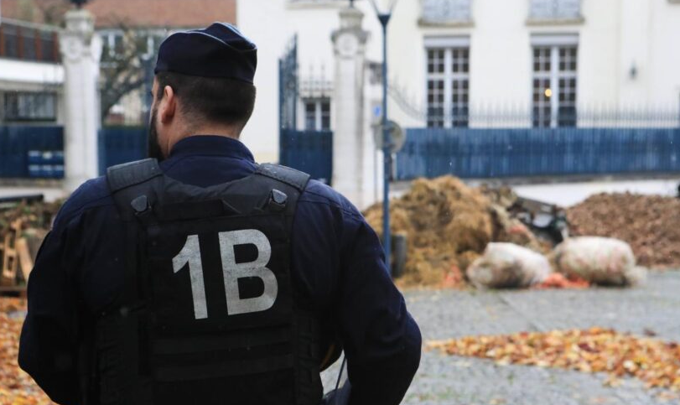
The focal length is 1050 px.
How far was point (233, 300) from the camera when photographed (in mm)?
2578

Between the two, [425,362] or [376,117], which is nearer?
[425,362]

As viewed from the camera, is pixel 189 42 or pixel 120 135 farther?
pixel 120 135

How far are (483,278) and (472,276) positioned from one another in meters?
0.19

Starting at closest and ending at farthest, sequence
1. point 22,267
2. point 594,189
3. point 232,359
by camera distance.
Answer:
point 232,359
point 22,267
point 594,189

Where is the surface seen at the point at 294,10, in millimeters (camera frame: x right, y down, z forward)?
(-1247, -5286, 28861)

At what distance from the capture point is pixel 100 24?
176ft

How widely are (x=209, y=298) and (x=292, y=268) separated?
0.23 meters

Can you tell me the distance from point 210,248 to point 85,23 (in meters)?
19.0

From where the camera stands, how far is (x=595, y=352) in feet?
31.1

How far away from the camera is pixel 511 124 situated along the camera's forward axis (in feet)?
78.2

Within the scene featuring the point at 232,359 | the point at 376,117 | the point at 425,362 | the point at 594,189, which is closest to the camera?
the point at 232,359

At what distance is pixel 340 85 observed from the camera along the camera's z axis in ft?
63.1

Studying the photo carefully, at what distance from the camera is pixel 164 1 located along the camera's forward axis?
59240 mm

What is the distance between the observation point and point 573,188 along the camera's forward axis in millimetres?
23491

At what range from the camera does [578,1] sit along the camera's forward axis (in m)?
31.2

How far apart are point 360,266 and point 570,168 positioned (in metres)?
21.8

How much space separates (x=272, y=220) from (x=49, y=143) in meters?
19.5

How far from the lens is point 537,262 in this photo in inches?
581

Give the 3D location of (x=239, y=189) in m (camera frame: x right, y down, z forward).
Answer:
(-0.25, -0.03, 2.64)

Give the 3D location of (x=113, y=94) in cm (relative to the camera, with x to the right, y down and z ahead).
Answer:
(-467, -223, 2161)

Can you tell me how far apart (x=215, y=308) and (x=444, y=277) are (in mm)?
12903
